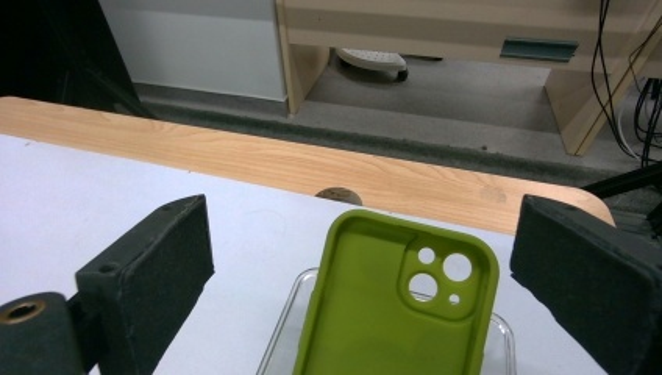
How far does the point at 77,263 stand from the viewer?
264 millimetres

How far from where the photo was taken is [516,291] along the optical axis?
9.32 inches

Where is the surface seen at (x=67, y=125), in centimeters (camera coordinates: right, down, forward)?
(-34.5, -8.1, 44.3)

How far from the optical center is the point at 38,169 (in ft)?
1.143

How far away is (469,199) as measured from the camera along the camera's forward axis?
0.330 metres

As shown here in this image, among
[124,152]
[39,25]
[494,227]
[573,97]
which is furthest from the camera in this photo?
[573,97]

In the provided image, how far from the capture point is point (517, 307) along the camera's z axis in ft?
0.750

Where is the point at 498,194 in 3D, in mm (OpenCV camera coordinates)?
(166, 8, 333)

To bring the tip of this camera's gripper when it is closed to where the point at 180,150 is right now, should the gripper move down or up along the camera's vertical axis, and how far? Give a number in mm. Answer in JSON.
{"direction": "up", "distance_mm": 49}

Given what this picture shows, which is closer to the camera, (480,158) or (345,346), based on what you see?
(345,346)

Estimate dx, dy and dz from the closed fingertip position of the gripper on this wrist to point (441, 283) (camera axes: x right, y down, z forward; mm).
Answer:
(42, 38, 42)

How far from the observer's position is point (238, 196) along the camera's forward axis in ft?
1.027

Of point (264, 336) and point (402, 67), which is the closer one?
point (264, 336)

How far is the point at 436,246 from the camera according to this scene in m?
0.156

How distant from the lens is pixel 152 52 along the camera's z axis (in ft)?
4.968

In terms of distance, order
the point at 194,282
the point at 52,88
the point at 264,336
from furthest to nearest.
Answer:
the point at 52,88, the point at 264,336, the point at 194,282

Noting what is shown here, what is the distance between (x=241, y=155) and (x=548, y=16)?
110.9 centimetres

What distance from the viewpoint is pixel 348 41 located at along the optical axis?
1.270 m

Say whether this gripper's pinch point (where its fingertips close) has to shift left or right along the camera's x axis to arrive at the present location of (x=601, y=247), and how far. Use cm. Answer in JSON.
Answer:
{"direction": "right", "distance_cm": 4.7}

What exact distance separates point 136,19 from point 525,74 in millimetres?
1920

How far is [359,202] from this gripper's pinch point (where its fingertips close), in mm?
221

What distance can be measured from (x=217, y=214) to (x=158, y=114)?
5.057 feet

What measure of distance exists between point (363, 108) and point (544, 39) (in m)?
0.755

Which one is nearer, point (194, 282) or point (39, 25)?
point (194, 282)

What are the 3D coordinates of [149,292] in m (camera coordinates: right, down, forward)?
(-0.036, 0.021, 0.067)

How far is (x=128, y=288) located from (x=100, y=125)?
0.475 m
